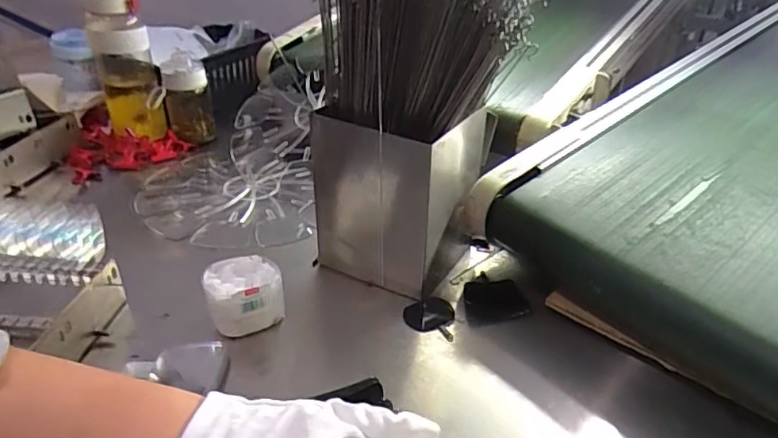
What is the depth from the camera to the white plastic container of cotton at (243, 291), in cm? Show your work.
Opposite edges: (235, 257), (256, 333)
Real size across the view ~ 8.8 cm
Size in the image = sqrt((256 - 235)**2 + (333 - 257)**2) = 79 px
Focal length ~ 540 px
Depth = focal length * real size / size in the image = 540 * 8.8 / 79 = 60.2 cm
